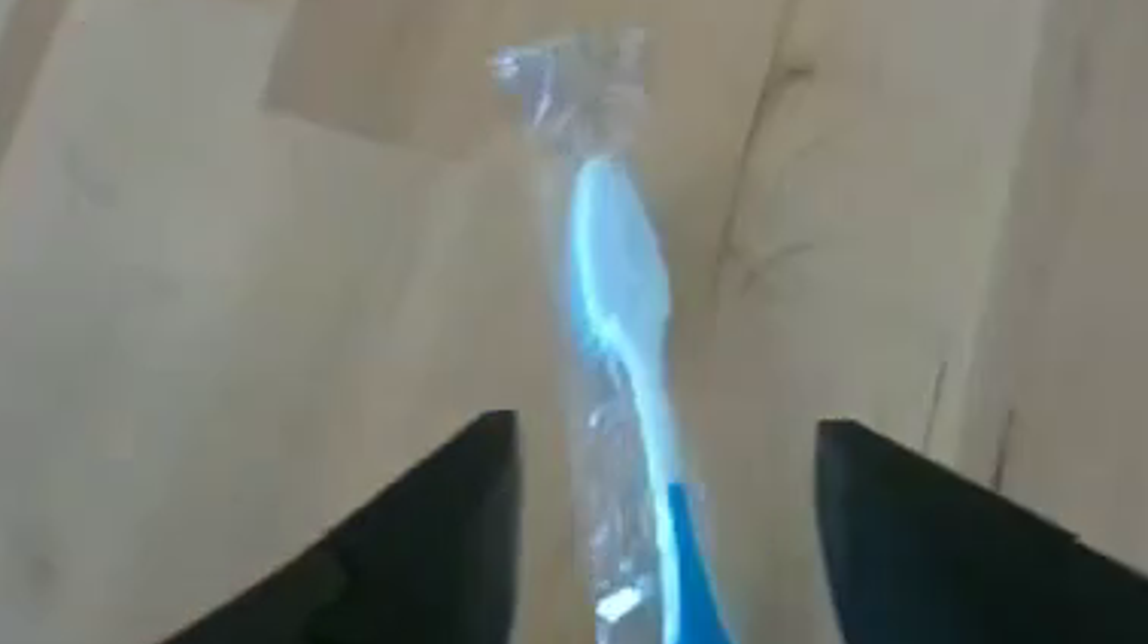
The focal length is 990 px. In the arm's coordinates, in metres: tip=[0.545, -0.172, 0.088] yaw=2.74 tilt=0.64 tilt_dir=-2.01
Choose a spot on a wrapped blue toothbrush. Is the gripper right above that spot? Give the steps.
Wrapped blue toothbrush: pixel (642, 527)
Going straight down, the gripper lands at: (637, 493)
Error right in the picture ≈ 0.001 m
Error up in the picture ≈ -0.005 m
Picture right, in the arm's axes = (cos(yaw), sin(yaw)) = (cos(2.74), sin(2.74)) = (-0.920, 0.391)
Picture up, in the arm's axes = (-sin(yaw), cos(yaw)) = (-0.391, -0.920)
Move = error right × picture right + error up × picture up = 0.001 × (-0.920, 0.391) + (-0.005) × (-0.391, -0.920) = (0.001, 0.005) m
Goal = tip + move = (0.545, -0.172) + (0.001, 0.005) = (0.546, -0.167) m
Distance to move = √(0.001² + 0.005²) = 0.005 m
Lined up (within 0.02 m)? 0.005 < 0.02, so yes
